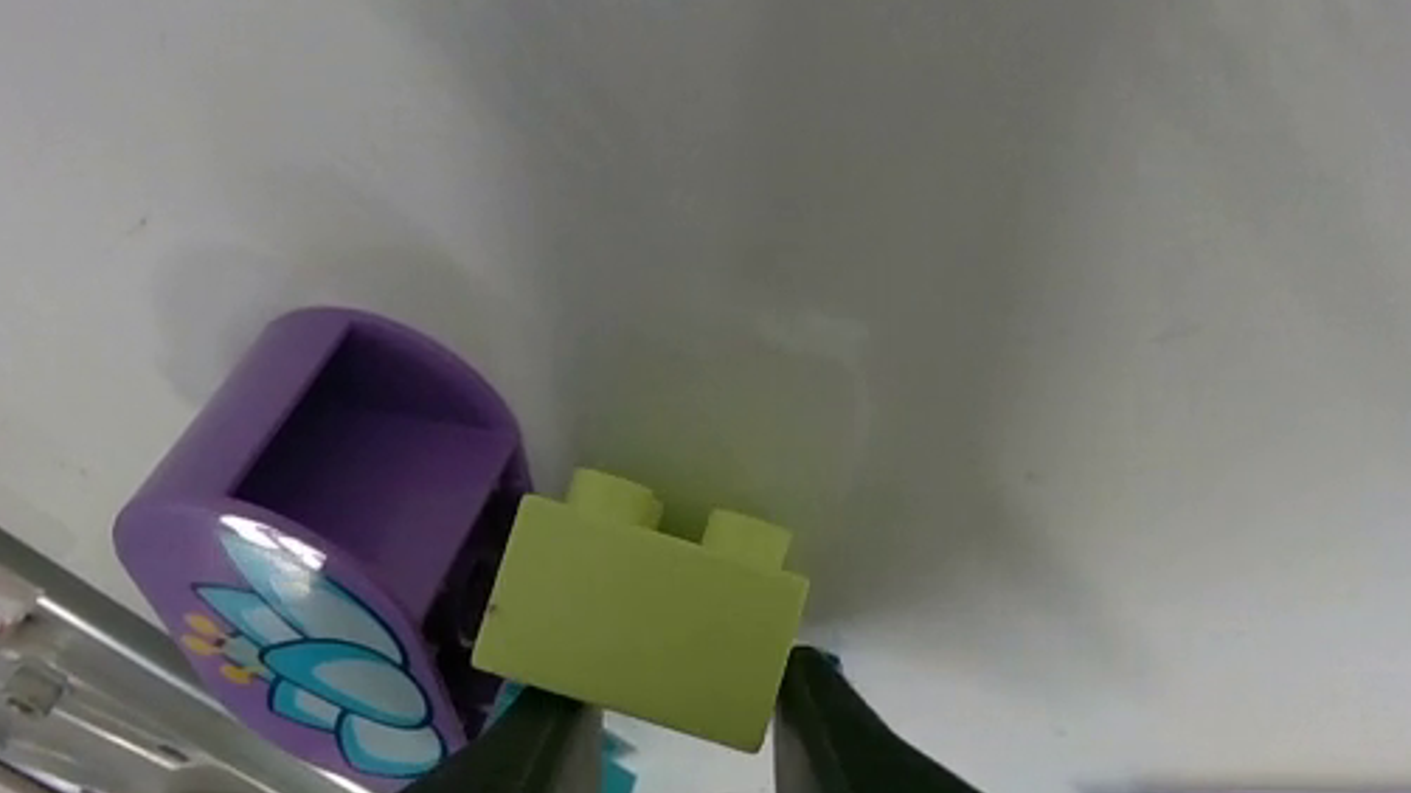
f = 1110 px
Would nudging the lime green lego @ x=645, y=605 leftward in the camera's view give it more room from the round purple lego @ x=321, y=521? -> No
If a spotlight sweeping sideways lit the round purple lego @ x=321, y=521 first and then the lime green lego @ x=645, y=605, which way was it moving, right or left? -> Right
